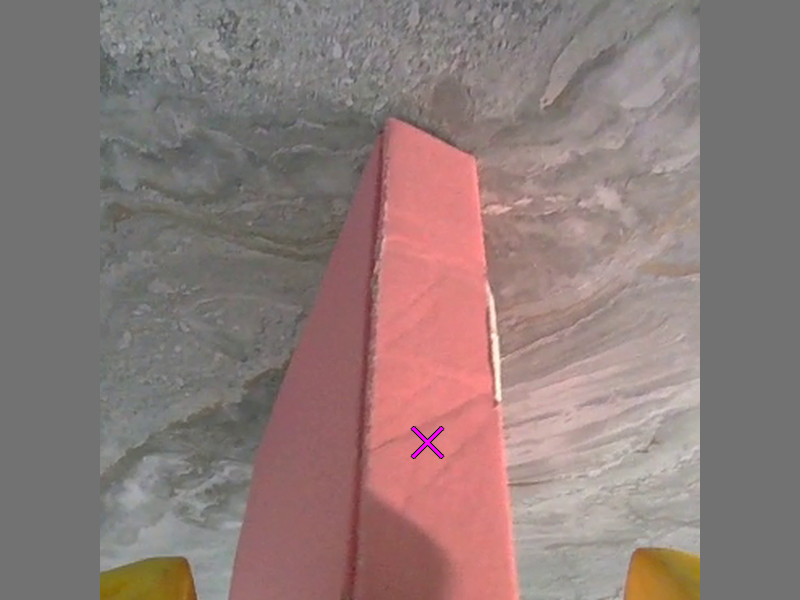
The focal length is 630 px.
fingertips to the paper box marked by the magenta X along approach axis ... 2.3 centimeters
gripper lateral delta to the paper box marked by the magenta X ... right 0.3 centimeters
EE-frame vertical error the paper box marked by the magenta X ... up 1.0 centimeters
